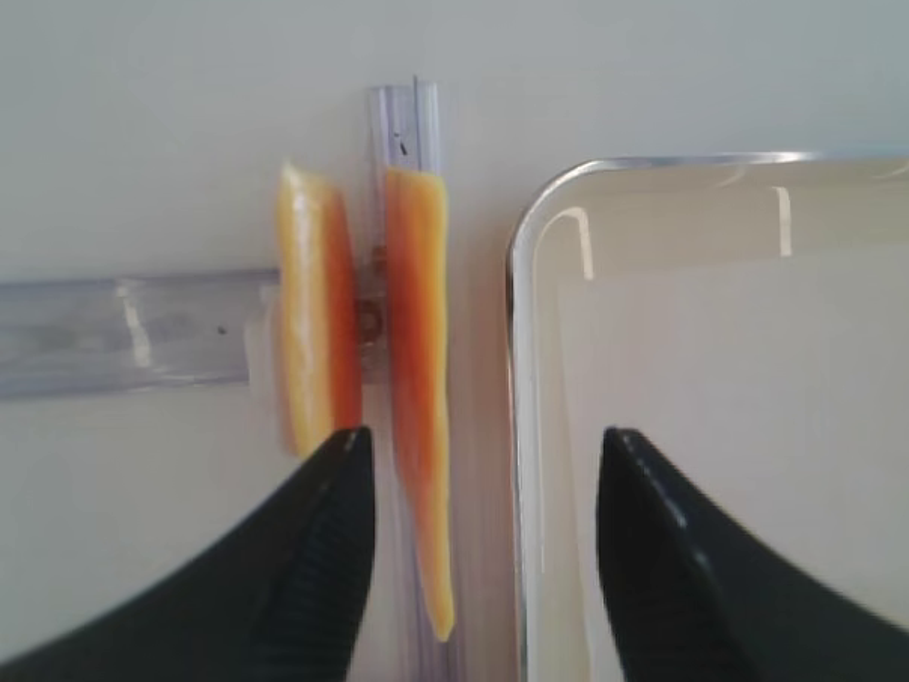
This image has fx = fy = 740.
Q: At which pixel can you see the tray, and how far away, in mm?
A: column 693, row 411, 241 mm
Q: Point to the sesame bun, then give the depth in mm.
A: not in this picture
